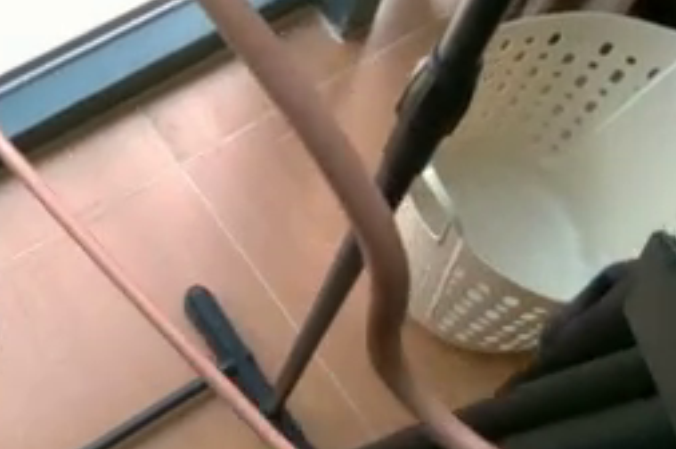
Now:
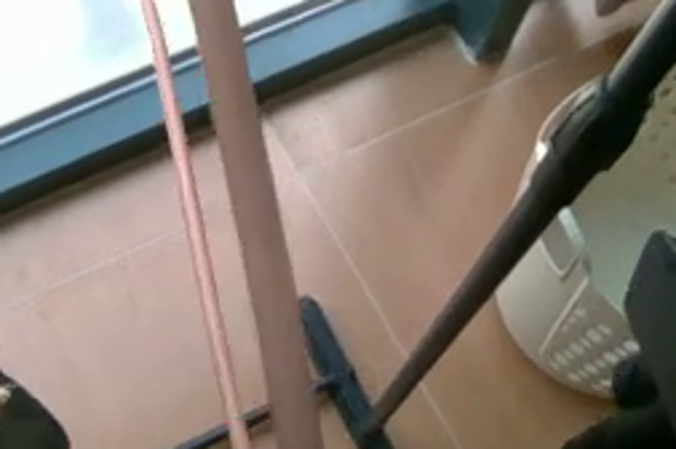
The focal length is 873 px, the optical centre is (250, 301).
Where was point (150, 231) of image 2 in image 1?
[34, 234]
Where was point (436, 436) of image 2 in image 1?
[338, 408]
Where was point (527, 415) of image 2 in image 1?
[423, 378]
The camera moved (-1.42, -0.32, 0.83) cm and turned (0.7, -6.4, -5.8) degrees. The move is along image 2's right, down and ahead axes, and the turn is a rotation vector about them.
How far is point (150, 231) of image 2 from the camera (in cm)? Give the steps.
Same point in image 1: (34, 234)
Lens distortion: small
With the camera's turn undone = (34, 234) rotated by (-0.7, 6.4, 5.8) degrees = (142, 230)
Parallax in x = 142 - 150 = -8 px, too small to triangulate
Depth by eye ≈ 125.8 cm
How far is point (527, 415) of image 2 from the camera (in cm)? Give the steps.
Same point in image 1: (423, 378)
Lens distortion: small
With the camera's turn undone = (423, 378) rotated by (-0.7, 6.4, 5.8) degrees = (518, 414)
Parallax in x = 518 - 527 = -9 px, too small to triangulate
Depth by eye ≈ 118.4 cm
